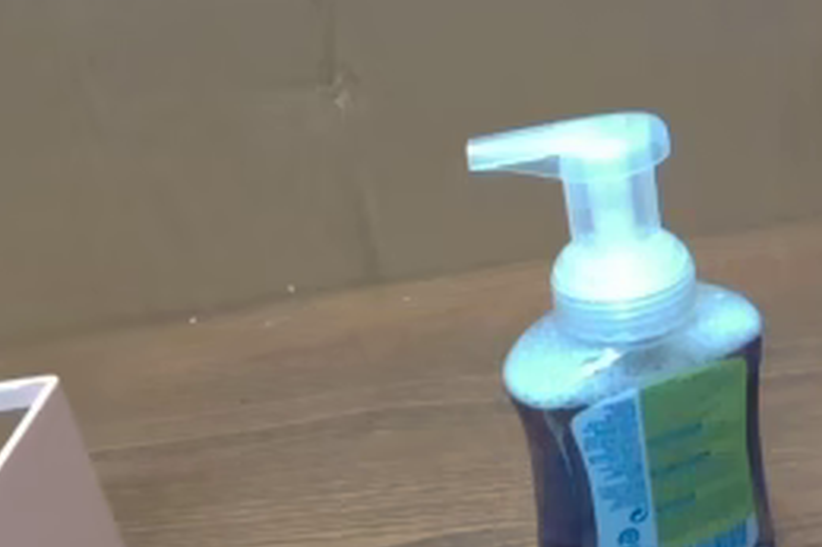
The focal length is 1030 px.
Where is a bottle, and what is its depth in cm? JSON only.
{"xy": [633, 368], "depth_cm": 30.5}
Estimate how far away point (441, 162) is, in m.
0.599
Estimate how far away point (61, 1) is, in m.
0.588
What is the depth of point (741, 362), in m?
0.313
